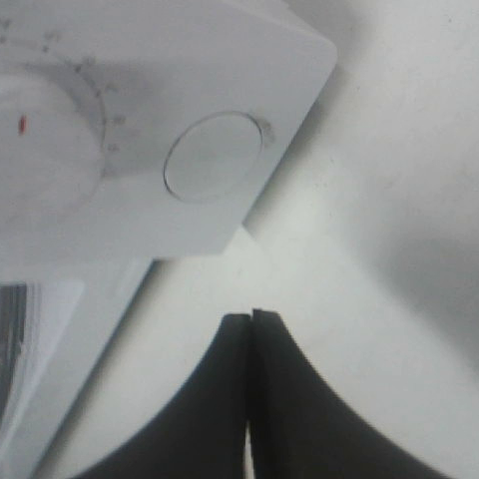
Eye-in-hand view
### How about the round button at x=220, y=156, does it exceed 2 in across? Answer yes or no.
no

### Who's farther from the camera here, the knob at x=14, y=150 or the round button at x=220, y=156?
My answer is the round button.

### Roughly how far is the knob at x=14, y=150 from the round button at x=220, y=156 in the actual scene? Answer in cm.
The distance is about 6.6 cm.

